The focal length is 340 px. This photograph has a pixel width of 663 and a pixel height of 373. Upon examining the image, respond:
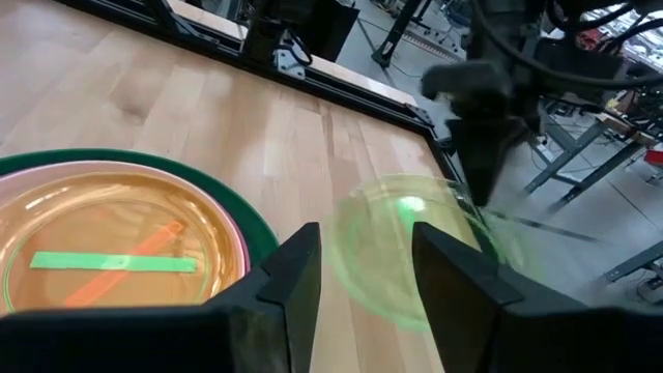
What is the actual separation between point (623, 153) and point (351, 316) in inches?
156.44

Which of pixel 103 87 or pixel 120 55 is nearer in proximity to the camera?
pixel 103 87

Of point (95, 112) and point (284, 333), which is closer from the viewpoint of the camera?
point (284, 333)

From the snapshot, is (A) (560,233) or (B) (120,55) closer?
(B) (120,55)

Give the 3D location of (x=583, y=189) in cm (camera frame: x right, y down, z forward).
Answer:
(271.7, 1.4, 359.0)

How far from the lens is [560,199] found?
11.526 ft

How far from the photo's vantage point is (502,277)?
0.228 feet

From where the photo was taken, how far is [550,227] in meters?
2.937

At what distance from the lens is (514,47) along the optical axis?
10.83 inches

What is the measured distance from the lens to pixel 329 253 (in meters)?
0.367

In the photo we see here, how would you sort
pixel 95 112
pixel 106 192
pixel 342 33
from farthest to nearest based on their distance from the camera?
pixel 342 33 → pixel 95 112 → pixel 106 192

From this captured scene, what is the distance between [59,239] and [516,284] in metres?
0.280

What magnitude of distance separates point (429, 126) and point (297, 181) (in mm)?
393

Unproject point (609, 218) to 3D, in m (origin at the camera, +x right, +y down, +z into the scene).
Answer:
(3.121, 0.338, 3.737)

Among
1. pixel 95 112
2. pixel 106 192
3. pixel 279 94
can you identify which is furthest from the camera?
pixel 279 94

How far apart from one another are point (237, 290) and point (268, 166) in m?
0.367

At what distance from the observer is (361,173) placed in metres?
0.505

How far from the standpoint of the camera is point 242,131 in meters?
0.452

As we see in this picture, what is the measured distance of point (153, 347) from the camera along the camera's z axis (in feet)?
0.120

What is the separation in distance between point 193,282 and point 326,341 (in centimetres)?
12.5

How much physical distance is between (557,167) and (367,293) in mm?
3674

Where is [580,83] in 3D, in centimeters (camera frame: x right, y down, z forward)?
(18.8, -7.8, 25.1)

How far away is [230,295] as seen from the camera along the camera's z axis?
0.063 metres
